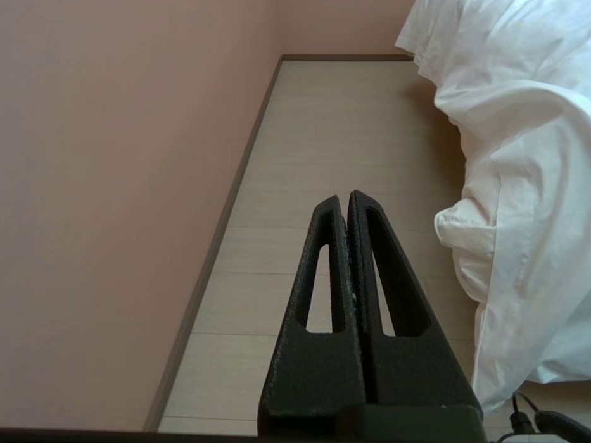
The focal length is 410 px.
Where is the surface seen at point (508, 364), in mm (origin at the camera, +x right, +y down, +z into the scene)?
(304, 205, 575)

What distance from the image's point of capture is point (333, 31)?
2.582 m

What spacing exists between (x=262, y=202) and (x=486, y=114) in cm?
80.8

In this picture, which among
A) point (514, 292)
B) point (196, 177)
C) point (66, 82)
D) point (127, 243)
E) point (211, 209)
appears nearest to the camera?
point (66, 82)

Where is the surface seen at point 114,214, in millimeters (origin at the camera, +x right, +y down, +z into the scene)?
(-269, -10, 626)

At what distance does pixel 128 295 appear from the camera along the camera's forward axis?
2.192 feet

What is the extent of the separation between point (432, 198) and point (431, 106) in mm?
825

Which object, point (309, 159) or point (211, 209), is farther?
point (309, 159)

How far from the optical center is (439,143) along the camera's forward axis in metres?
1.650

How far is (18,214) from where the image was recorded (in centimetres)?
43.0

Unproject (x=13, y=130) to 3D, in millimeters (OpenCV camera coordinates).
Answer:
(-284, -92, 425)

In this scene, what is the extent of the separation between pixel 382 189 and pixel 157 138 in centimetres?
82.4

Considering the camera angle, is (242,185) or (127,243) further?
(242,185)

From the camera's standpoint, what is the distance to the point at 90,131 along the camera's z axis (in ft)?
1.839

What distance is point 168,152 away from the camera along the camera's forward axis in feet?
2.710

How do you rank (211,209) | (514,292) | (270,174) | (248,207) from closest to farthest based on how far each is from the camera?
(514,292), (211,209), (248,207), (270,174)

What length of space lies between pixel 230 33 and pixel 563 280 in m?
1.178

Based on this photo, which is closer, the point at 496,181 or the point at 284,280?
the point at 496,181

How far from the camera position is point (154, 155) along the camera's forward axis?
0.765 meters

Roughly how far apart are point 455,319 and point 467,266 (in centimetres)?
37.3

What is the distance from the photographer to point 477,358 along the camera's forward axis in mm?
610

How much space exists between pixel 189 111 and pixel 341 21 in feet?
6.367

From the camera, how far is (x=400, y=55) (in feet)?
8.630
